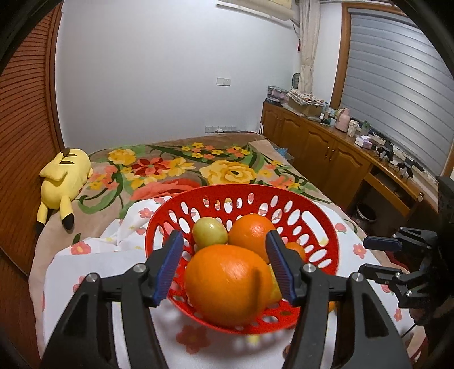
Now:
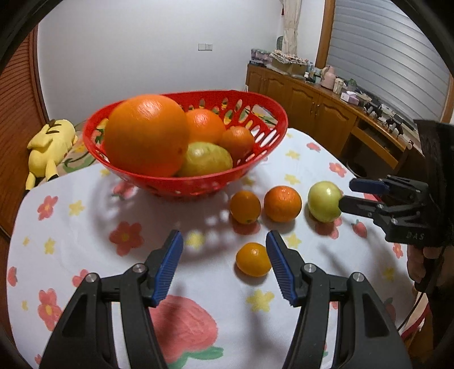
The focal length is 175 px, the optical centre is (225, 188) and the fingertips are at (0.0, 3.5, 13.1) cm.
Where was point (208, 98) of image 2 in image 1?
[257, 193]
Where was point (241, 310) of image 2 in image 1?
out of view
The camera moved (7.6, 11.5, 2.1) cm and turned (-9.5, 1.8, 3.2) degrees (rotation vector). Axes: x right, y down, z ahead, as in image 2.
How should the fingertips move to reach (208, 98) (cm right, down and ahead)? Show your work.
Same point in image 1: (257, 193)
Lens distortion: too large to triangulate
Estimated depth ≈ 28.0 cm
Right of the camera ≈ -2.9 cm
Down from the camera ≈ -15.8 cm
From the fingertips = (right, down, depth) − fingertips = (-2.9, -15.8, 28.0) − (0.0, 3.5, 13.1) = (-2.9, -19.3, 14.9) cm
Is that point where the fingertips would close? no
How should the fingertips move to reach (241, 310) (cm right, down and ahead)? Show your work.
Same point in image 1: out of view, so can't triangulate
Estimated depth ≈ 13.2 cm
Right of the camera ≈ 1.4 cm
Down from the camera ≈ 11.3 cm
From the fingertips = (right, down, depth) − fingertips = (1.4, 11.3, 13.2) − (0.0, 3.5, 13.1) = (1.4, 7.8, 0.1) cm
Is that point where the fingertips would close? no
